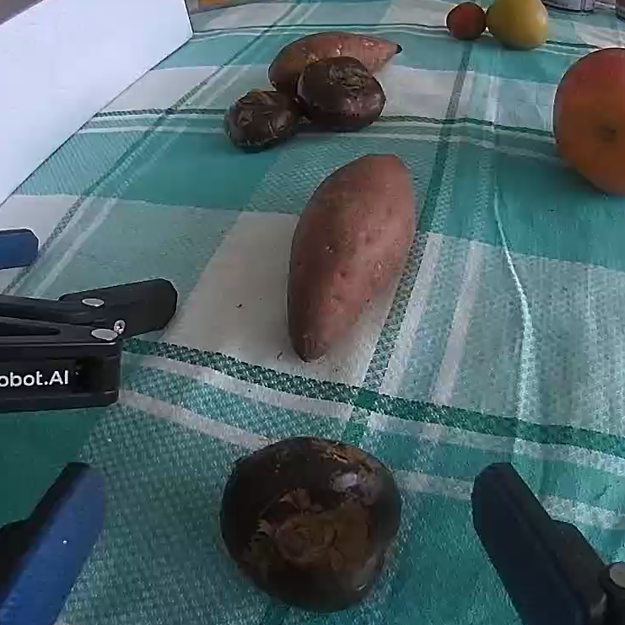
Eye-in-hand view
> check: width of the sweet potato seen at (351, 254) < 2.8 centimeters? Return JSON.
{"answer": false}
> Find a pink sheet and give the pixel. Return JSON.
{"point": null}
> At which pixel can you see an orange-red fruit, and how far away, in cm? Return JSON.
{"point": [622, 121], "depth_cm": 16.6}
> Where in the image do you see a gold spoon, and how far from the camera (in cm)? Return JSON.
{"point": null, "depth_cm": null}
